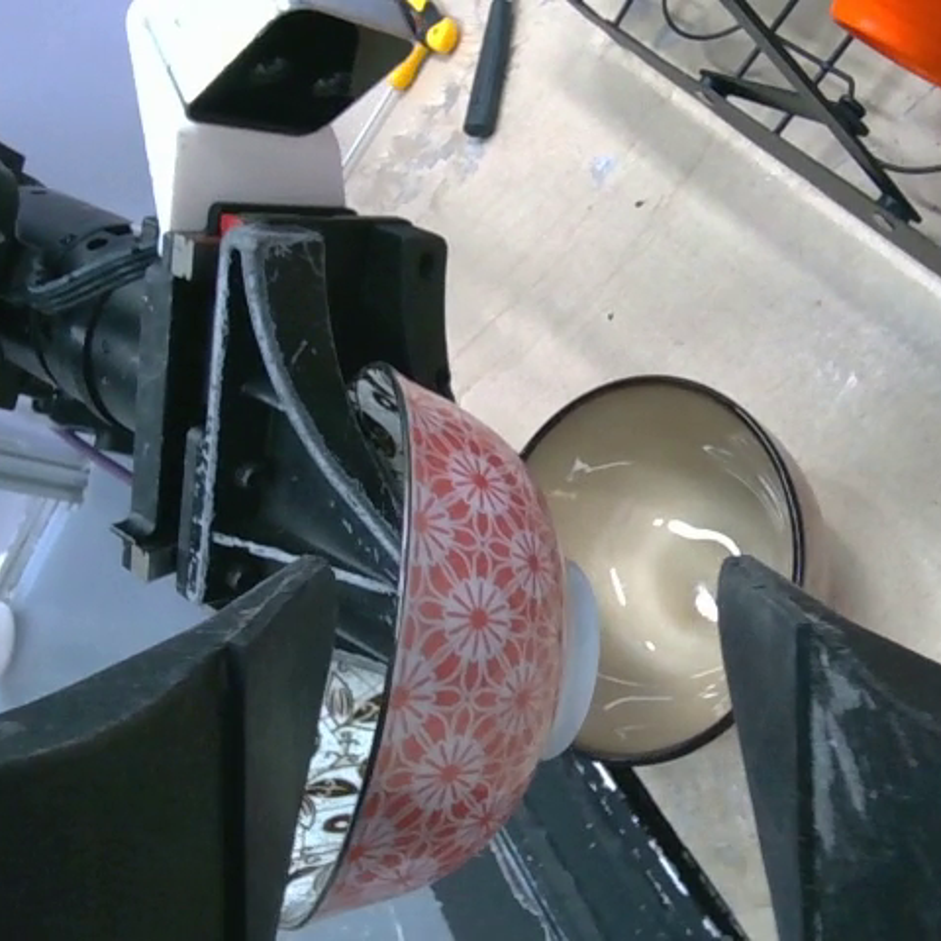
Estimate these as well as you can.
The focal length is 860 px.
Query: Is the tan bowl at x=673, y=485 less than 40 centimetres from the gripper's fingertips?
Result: Yes
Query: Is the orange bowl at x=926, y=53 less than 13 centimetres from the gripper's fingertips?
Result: No
